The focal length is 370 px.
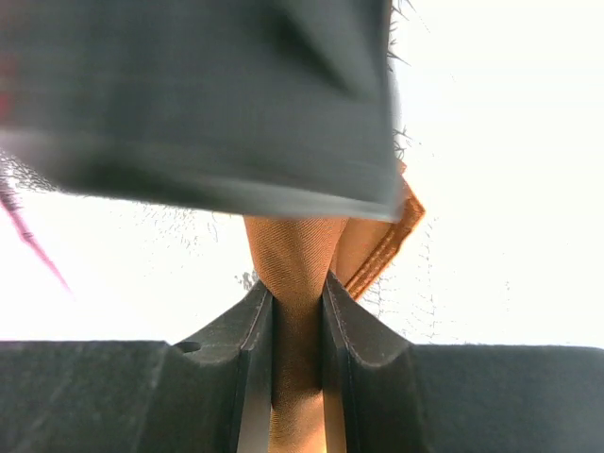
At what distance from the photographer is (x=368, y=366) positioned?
0.042 metres

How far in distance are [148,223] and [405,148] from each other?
0.111 metres

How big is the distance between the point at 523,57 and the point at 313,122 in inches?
4.21

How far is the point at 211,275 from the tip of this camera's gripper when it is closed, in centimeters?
4.2

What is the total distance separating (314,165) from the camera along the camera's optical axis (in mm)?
64

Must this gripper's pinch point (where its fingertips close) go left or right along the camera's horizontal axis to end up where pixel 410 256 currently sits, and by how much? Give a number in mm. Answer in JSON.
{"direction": "right", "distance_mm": 45}

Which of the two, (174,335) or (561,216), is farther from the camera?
(174,335)

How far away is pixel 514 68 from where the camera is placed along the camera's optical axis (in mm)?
128

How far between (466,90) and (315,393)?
0.119 meters

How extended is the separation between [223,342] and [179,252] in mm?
94

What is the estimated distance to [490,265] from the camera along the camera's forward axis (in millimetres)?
149

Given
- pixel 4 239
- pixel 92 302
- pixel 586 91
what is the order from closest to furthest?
pixel 586 91
pixel 4 239
pixel 92 302

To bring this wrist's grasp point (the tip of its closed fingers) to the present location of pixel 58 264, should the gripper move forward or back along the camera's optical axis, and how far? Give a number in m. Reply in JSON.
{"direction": "forward", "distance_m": 0.023}

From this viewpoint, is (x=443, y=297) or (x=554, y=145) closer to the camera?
(x=554, y=145)

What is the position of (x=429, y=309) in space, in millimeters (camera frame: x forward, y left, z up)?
(157, -54, -33)

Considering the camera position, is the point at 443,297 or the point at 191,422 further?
the point at 443,297

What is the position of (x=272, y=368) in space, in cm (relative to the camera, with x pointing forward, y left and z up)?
(11.6, 0.9, -4.3)

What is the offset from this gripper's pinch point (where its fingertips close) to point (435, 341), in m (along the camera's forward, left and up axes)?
(0.012, -0.060, -0.029)

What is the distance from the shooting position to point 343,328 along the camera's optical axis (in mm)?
87

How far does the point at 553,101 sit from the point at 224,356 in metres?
0.139

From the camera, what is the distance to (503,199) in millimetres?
141

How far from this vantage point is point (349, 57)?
0.065 m

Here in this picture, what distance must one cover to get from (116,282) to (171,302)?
27 millimetres

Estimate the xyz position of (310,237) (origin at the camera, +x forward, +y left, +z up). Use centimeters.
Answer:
(11.3, -0.3, -0.2)

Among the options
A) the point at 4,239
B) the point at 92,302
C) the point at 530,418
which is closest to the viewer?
the point at 530,418

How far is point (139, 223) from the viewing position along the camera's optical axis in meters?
0.161

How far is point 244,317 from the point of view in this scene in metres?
0.094
